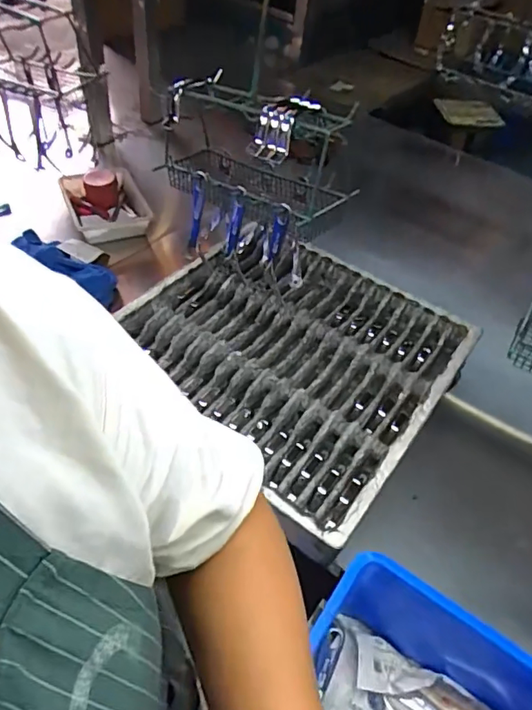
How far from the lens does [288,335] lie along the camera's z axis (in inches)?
37.86

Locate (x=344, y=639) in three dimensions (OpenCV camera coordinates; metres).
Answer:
(0.105, 0.384, 0.704)

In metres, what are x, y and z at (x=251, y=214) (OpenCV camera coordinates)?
(-0.022, -0.215, 0.787)

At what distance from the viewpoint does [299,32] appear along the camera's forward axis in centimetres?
184.8

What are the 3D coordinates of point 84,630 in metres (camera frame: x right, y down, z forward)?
(-0.076, 0.115, 0.217)

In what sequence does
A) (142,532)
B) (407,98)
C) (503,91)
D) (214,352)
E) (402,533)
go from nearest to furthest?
(142,532) → (402,533) → (214,352) → (503,91) → (407,98)

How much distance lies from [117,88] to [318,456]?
145.6cm

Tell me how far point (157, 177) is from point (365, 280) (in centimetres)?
64.6

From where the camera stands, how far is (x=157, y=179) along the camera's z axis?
133.5cm

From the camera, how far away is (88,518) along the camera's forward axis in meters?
0.215

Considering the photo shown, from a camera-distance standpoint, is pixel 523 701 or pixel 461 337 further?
pixel 461 337

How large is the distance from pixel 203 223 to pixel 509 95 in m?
0.807

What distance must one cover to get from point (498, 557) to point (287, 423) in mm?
381

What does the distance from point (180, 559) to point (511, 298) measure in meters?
1.193

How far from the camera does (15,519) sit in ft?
0.611

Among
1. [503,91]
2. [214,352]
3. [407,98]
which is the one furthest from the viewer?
[407,98]

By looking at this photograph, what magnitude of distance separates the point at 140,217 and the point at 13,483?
3.486 feet

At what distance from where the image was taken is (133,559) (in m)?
0.246

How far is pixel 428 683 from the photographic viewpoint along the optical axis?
26.51 inches

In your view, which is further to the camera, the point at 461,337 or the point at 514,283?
the point at 514,283

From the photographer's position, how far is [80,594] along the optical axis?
0.216 m

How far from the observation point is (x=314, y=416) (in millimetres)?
839

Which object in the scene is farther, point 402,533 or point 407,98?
point 407,98
